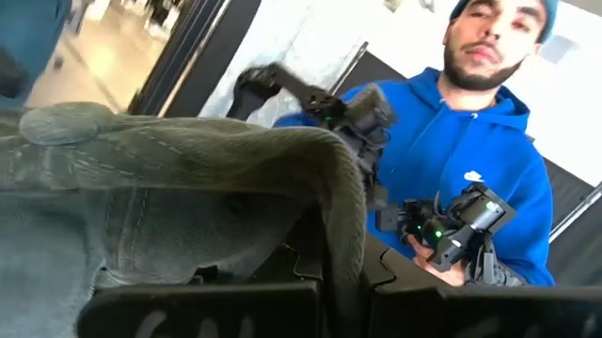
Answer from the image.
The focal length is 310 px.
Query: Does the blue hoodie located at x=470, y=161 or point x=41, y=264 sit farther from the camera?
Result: the blue hoodie located at x=470, y=161
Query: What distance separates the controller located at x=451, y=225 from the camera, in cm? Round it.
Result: approximately 52 centimetres
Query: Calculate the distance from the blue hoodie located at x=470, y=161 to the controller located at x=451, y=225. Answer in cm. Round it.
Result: approximately 28 centimetres
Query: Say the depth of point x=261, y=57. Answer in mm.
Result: approximately 2348 millimetres
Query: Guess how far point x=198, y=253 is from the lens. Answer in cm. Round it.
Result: approximately 12 centimetres
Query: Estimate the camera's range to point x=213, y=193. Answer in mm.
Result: approximately 115 millimetres
